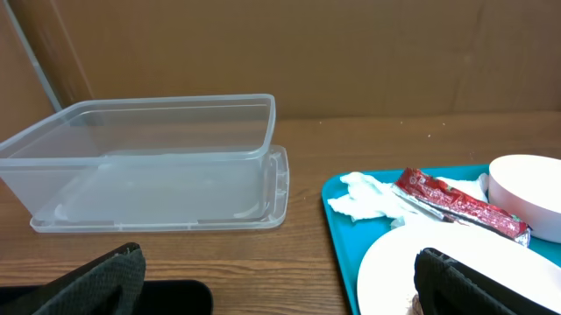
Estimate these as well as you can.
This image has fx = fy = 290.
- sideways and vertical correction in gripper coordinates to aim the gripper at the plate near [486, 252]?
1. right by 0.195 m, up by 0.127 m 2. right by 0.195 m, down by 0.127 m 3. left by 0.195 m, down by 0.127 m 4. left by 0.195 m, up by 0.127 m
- 2.
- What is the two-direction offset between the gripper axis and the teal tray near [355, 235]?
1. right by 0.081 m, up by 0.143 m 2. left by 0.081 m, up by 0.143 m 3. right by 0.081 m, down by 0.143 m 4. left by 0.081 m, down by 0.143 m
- 3.
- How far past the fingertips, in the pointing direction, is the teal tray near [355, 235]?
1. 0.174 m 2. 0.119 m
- 1.
